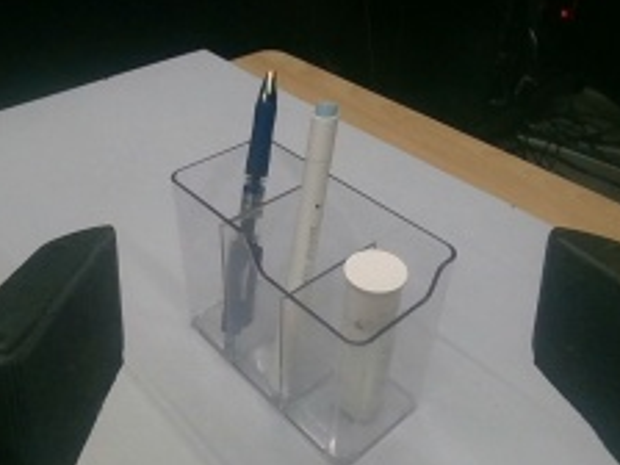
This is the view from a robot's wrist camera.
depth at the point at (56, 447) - 7 cm
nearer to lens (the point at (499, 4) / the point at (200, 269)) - The point at (200, 269)
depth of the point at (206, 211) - 27 cm
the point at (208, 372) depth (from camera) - 32 cm
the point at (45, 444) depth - 7 cm
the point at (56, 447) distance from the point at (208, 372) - 26 cm
